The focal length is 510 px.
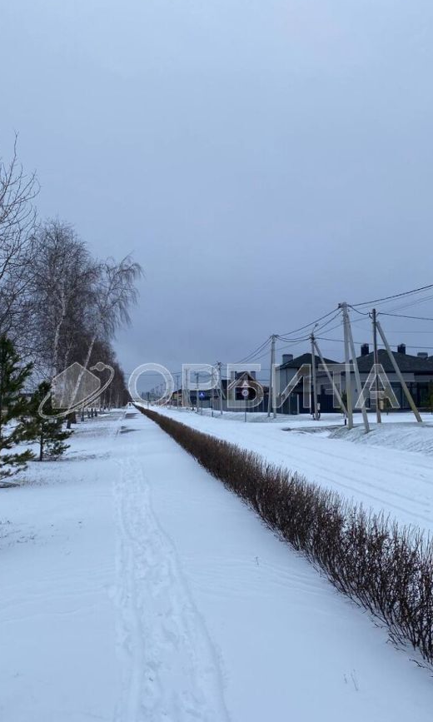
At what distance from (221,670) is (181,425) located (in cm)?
1633

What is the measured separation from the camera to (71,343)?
26043 mm

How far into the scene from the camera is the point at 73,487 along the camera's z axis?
10.5 meters

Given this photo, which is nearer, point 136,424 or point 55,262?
point 55,262

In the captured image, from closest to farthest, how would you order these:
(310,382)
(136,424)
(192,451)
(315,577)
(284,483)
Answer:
(315,577), (284,483), (192,451), (136,424), (310,382)

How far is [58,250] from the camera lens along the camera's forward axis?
76.4 ft

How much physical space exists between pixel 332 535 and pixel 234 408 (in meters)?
58.6

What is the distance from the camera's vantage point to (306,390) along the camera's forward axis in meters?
49.5

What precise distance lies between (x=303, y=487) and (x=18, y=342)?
11239 mm

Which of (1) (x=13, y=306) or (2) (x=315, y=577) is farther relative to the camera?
(1) (x=13, y=306)

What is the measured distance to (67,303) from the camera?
24.3m

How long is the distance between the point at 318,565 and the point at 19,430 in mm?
6128

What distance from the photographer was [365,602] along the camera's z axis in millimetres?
4088

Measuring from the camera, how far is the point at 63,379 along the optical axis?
26206mm

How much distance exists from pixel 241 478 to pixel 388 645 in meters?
5.14

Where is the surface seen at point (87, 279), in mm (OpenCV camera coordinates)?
(-6330, -4012, 25103)

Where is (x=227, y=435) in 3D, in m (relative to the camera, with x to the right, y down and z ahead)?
(0.51, 3.36, 23.01)

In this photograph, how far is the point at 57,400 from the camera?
17.8 meters

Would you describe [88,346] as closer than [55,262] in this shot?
No

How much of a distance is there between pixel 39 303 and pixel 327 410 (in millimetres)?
35915

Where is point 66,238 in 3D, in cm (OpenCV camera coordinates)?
(-708, -576, 2405)

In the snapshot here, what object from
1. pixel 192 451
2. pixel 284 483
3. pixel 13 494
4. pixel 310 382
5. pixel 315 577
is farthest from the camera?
pixel 310 382

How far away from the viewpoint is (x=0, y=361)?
400 inches
